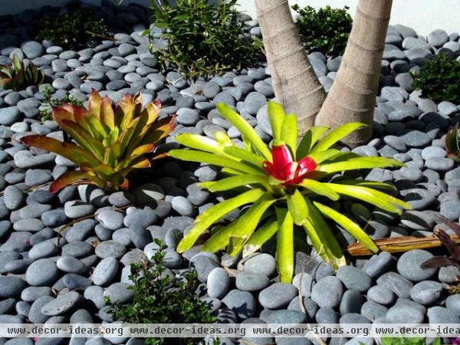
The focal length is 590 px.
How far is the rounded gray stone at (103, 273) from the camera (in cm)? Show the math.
Endpoints: (116, 258), (94, 284)
Real size ~ 15.8 cm
Size in pixels = sqrt((116 - 94)**2 + (284 - 258)**2) = 34 px
Depth = focal length * real size / size in pixels = 590 * 15.8 / 34 = 274.2 cm
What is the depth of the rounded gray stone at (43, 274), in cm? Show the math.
Endpoints: (25, 272), (58, 272)
Real size ~ 15.5 cm
Size in pixels = 58 - 25 = 33 px
Depth = focal length * real size / size in pixels = 590 * 15.5 / 33 = 277.1 cm
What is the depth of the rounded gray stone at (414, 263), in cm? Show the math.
Endpoints: (397, 269), (436, 269)
Real size ~ 18.5 cm
Size in pixels = 436 - 397 = 39 px
Depth = focal length * real size / size in pixels = 590 * 18.5 / 39 = 279.9 cm
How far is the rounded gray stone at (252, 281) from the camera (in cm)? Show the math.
Endpoints: (235, 280), (268, 284)
Real size ~ 15.6 cm
Size in pixels = sqrt((268 - 235)**2 + (284 - 280)**2) = 33 px
Depth = focal length * real size / size in pixels = 590 * 15.6 / 33 = 278.9 cm
